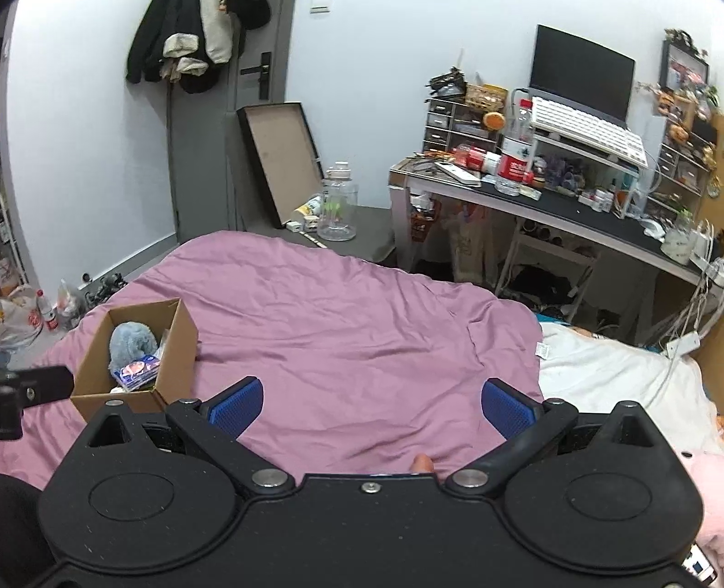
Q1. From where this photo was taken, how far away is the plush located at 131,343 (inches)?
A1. 16.4

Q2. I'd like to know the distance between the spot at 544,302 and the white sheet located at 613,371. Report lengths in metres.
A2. 0.468

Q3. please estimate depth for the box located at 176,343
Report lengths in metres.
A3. 0.421

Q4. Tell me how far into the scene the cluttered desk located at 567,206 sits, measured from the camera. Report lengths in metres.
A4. 0.705

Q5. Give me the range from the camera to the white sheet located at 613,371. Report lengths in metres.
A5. 0.547

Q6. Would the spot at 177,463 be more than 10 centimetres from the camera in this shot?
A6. nope

